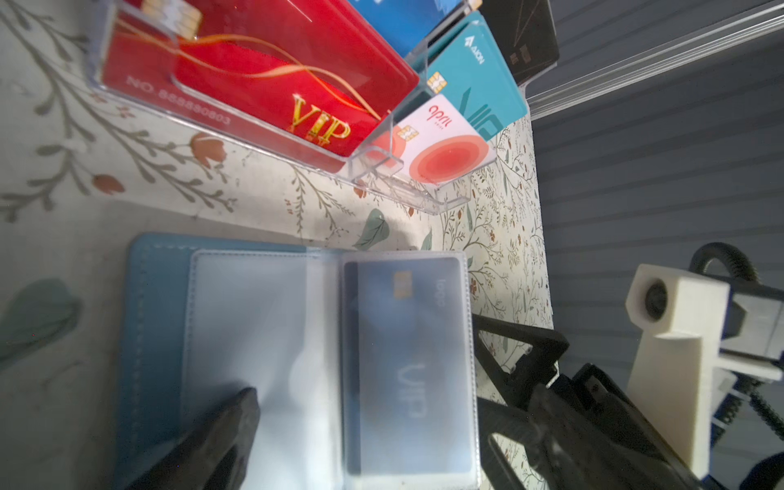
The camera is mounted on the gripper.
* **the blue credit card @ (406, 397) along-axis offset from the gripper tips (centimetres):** 1.6
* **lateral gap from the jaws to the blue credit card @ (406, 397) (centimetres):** 0.7 to the right
